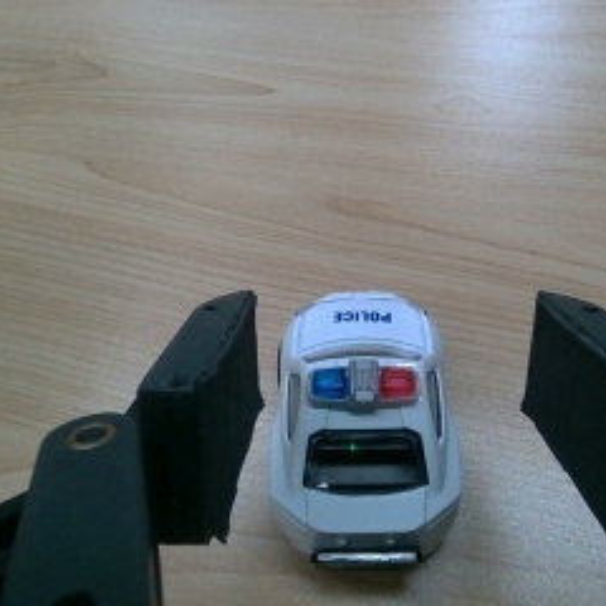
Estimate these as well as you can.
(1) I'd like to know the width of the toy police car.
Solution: 4 cm
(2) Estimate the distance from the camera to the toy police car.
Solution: 11 cm
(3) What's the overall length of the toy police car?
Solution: 6 cm
